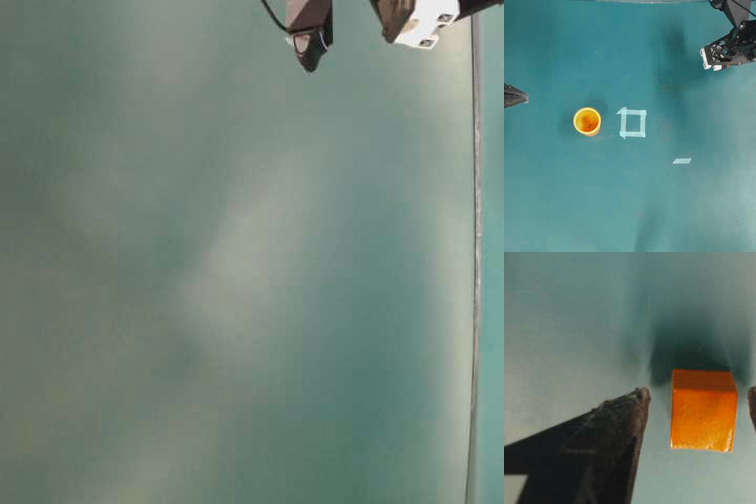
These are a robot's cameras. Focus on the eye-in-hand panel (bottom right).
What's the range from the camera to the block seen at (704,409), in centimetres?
About 15.6 cm
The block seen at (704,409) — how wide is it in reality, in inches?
About 1.0 in
